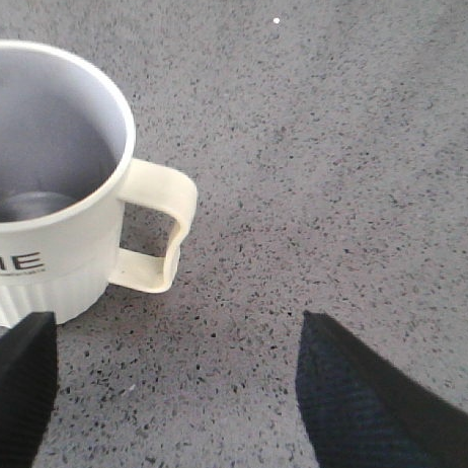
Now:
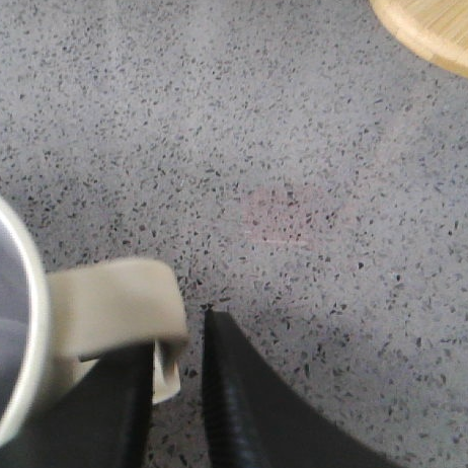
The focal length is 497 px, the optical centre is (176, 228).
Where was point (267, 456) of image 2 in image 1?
on the gripper
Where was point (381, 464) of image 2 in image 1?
on the gripper
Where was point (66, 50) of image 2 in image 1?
out of view
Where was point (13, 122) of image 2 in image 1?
out of view
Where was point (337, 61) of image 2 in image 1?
out of view
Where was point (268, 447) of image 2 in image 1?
on the gripper
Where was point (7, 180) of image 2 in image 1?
out of view
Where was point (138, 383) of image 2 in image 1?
on the gripper
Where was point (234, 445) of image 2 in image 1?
on the gripper
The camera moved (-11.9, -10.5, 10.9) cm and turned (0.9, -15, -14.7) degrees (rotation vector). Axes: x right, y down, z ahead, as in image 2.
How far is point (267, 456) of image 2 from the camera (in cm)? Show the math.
Match in image 1: it moves with the camera, so can't triangulate
Depth by eye ≈ 6.2 cm
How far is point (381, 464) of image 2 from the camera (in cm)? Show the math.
Match in image 1: it moves with the camera, so can't triangulate
Depth by eye ≈ 6.0 cm
